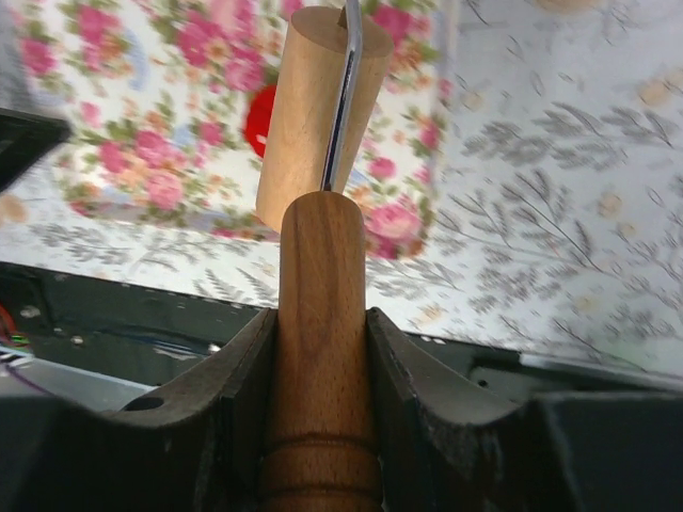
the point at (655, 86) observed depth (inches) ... 9
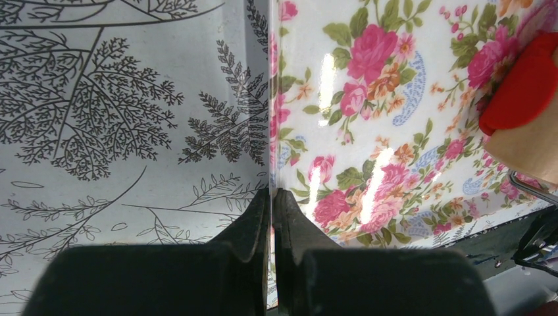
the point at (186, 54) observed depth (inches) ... 4
